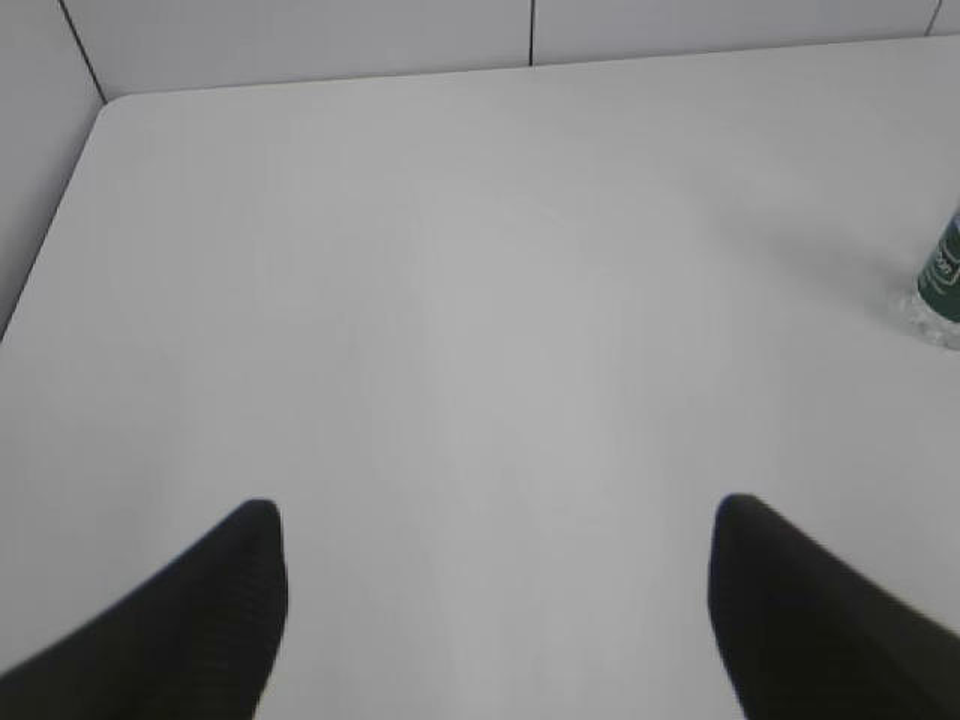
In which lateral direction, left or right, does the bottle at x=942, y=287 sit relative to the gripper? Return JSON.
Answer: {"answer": "right"}
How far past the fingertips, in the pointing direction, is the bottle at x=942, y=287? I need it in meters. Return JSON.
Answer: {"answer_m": 0.331}
